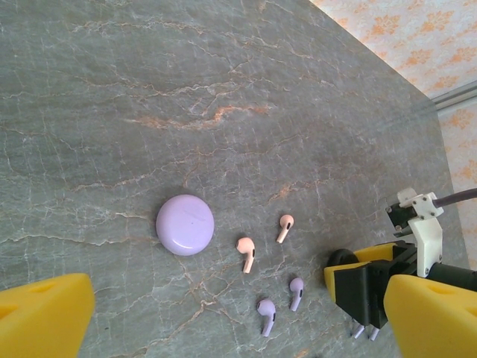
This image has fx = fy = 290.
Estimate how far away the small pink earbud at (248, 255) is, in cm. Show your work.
Actual size ~ 2.7 cm
Edges: (243, 238), (251, 266)
Apparent size = sqrt((251 - 243)**2 + (266 - 238)**2) = 29 px
Distance = focal length * actual size / apparent size = 290 * 2.7 / 29 = 27.0 cm
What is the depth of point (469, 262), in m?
0.667
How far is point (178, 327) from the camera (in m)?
0.229
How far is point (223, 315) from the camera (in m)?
0.255
